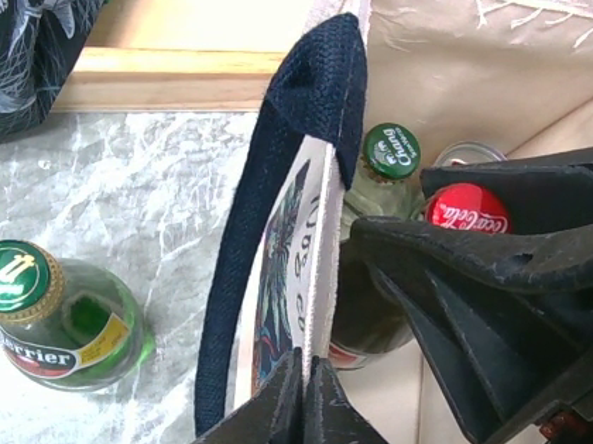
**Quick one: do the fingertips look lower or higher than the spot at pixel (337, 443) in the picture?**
higher

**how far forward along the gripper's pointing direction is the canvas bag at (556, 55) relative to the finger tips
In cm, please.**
13.7 cm

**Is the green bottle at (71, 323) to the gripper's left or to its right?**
left

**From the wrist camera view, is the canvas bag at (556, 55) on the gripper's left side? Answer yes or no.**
no

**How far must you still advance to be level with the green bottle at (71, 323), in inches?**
2.0 in

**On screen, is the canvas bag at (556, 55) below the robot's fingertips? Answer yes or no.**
no

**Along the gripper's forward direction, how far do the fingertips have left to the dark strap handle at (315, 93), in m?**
0.049 m

